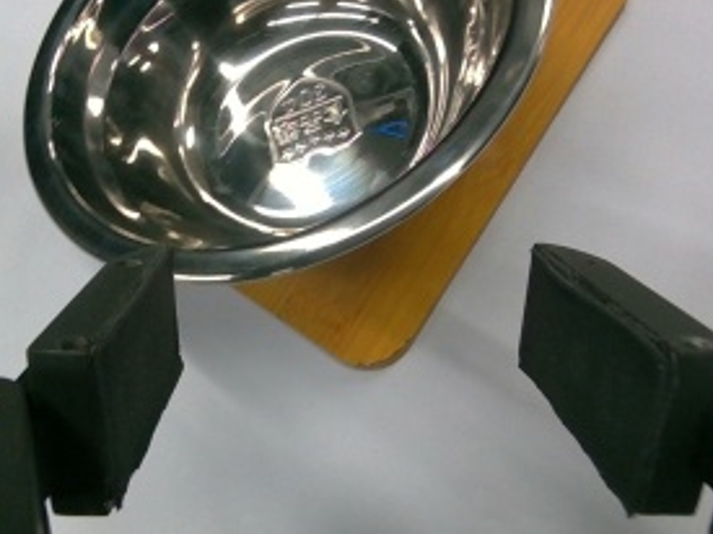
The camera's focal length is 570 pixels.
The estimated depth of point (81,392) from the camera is 6.6 cm.
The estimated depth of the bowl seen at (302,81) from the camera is 17.8 cm.
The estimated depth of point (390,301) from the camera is 15.0 cm.
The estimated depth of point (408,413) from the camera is 14.2 cm.
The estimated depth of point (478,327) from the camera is 14.5 cm.
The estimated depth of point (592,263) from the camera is 9.2 cm.
